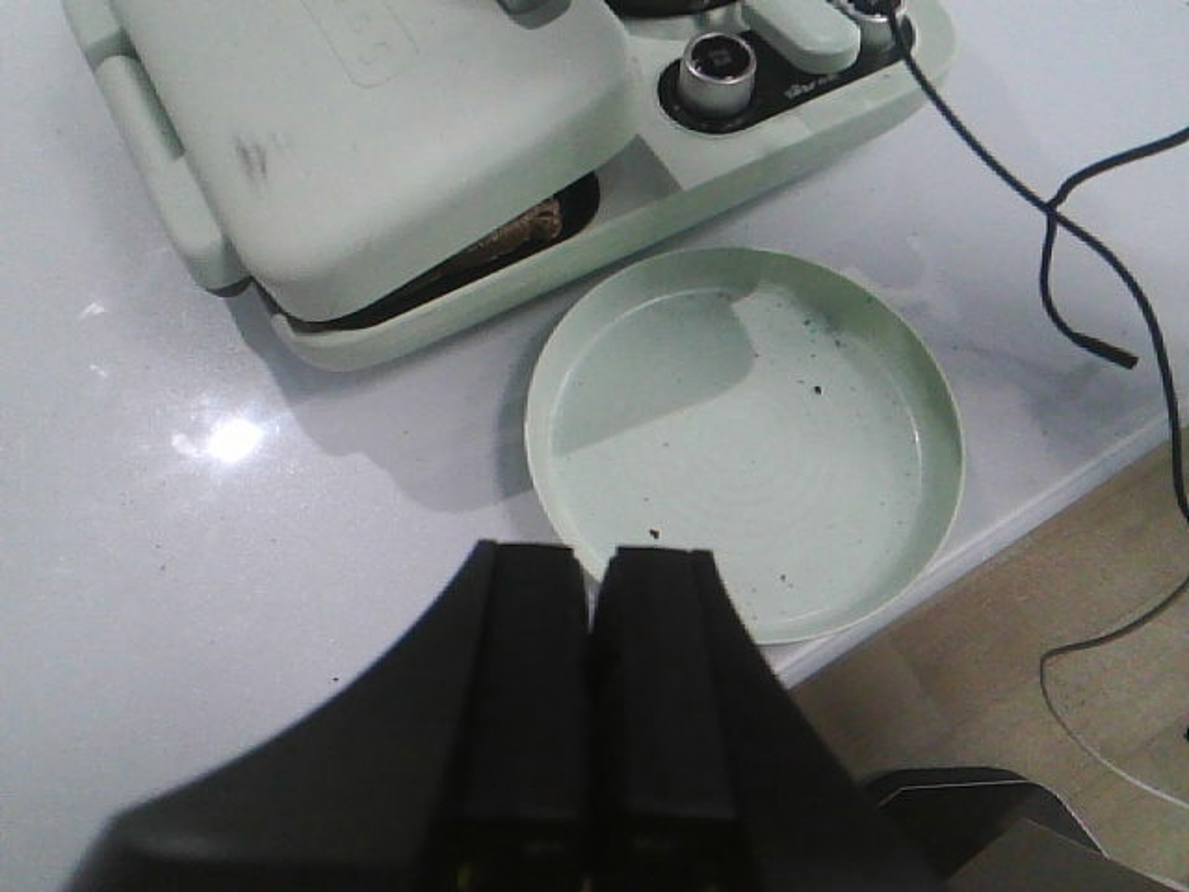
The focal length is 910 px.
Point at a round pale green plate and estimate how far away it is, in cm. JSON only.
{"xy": [732, 404], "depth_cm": 40.6}
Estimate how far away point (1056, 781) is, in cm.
110.1
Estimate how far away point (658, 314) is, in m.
0.424
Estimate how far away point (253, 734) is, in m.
0.341
